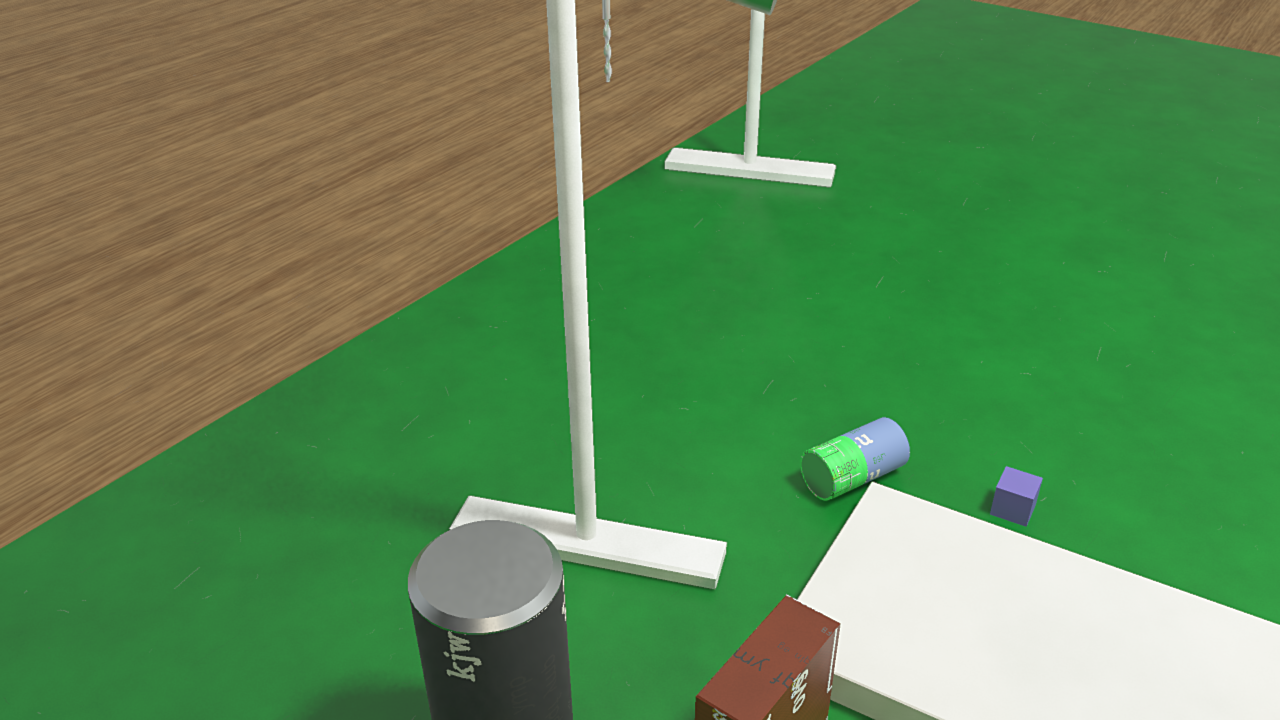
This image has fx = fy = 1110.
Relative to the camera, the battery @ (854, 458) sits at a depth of 67.1cm.
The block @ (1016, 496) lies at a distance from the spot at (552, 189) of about 186.8cm.
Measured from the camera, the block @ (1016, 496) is 65.6cm away.
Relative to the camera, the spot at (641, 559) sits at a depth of 62.7cm.
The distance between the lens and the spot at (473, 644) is 45.1cm.
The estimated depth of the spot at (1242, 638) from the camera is 56.4cm.
